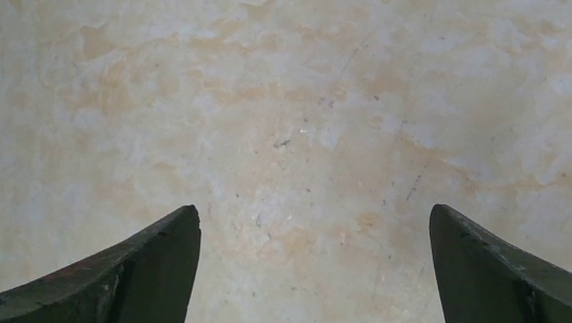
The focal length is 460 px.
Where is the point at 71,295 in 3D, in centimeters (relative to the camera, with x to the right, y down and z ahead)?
(-3.6, 2.2, 8.1)

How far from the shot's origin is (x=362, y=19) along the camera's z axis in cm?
27.2

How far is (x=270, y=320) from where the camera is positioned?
0.959ft

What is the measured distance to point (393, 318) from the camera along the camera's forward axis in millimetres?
256

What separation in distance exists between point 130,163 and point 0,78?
0.576 ft

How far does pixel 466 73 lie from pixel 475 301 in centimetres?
16.9

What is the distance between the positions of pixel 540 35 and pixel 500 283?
0.19 m

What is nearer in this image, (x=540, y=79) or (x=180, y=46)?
(x=540, y=79)

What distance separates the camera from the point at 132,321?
9.8cm

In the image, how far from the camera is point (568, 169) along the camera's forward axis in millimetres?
218

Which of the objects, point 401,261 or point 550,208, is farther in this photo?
point 401,261

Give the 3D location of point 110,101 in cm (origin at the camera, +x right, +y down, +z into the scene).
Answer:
(-13.3, -4.7, 36.6)

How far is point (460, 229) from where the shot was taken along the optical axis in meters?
0.12

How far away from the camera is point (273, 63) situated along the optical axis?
0.983 feet

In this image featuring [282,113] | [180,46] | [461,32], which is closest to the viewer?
[461,32]

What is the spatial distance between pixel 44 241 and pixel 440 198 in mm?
318

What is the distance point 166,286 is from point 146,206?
237mm

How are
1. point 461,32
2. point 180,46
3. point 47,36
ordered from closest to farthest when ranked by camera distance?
1. point 461,32
2. point 180,46
3. point 47,36

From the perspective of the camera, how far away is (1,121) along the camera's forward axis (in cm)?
42.7

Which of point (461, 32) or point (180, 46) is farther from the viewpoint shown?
point (180, 46)

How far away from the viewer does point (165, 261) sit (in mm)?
118

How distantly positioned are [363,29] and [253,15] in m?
0.08

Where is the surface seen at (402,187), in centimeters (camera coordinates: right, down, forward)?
(6.6, 1.5, 25.7)
